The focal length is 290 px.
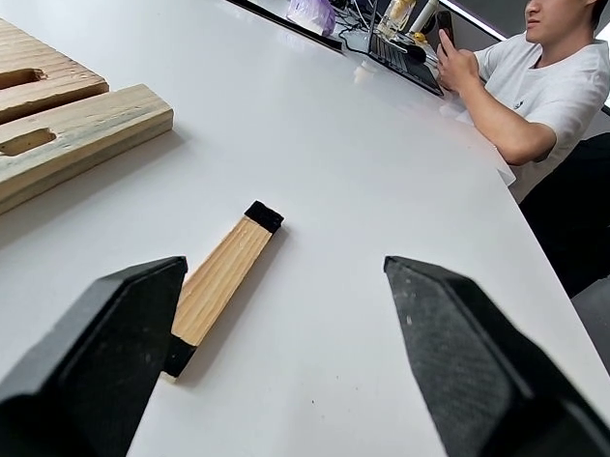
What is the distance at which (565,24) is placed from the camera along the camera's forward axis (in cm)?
71.2

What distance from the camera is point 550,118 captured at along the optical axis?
0.664 meters

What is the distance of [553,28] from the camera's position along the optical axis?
725mm

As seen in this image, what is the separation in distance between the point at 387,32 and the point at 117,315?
1042mm

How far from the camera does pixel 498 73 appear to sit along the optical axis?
0.868 metres

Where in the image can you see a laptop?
[399, 55]

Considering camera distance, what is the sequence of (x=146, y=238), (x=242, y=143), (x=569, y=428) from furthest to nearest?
(x=242, y=143) > (x=146, y=238) > (x=569, y=428)

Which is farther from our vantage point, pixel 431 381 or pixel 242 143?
pixel 242 143

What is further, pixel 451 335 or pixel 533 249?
pixel 533 249

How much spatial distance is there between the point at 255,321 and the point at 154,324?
8.9 centimetres

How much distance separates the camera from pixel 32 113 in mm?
173

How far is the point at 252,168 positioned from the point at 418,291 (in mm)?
201

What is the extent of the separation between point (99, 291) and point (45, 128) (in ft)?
0.531

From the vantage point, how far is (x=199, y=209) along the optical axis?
198 mm

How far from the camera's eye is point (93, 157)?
18.2 cm

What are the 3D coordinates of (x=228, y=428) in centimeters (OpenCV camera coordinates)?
(-3.3, 8.7, 12.3)

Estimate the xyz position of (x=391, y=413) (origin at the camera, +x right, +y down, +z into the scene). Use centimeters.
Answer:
(4.8, 10.2, 15.9)

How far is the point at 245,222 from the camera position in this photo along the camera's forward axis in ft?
0.627
